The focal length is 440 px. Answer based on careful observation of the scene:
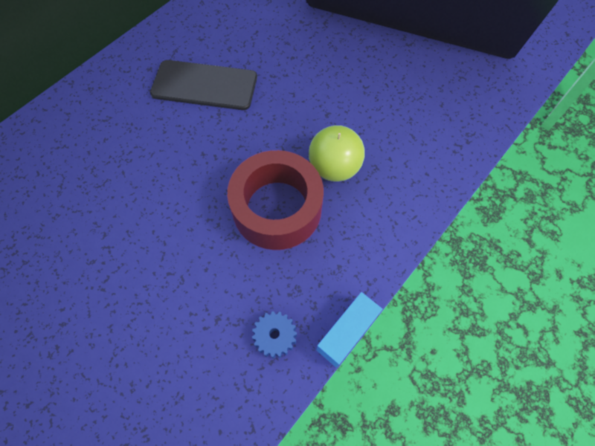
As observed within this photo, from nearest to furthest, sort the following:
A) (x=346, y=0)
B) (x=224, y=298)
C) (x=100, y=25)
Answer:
(x=224, y=298) → (x=346, y=0) → (x=100, y=25)

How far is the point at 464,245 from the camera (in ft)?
4.605

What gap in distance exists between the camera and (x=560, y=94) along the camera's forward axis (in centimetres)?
165.9

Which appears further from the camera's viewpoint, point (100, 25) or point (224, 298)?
point (100, 25)

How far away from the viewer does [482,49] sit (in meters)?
0.665

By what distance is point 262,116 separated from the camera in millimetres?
621

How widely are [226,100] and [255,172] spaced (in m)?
0.152

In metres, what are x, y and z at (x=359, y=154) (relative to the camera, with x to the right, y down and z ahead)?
(0.076, -0.084, 0.534)

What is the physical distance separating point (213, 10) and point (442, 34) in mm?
364

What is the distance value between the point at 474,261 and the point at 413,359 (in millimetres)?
373

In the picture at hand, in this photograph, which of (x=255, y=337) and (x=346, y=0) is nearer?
(x=255, y=337)

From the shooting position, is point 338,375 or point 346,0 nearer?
point 346,0

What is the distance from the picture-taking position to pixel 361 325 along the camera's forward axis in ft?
1.530

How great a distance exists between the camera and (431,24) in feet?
2.127

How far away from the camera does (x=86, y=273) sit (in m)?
0.525

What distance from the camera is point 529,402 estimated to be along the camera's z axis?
47.71 inches

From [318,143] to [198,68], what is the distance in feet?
0.808

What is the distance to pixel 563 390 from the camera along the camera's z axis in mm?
1225

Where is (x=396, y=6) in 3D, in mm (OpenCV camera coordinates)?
(144, -315, 634)

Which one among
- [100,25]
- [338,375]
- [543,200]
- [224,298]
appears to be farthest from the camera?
[543,200]

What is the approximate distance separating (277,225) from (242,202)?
0.052m

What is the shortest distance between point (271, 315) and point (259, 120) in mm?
281

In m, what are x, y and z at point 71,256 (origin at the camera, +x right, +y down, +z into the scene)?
(-0.277, 0.040, 0.534)
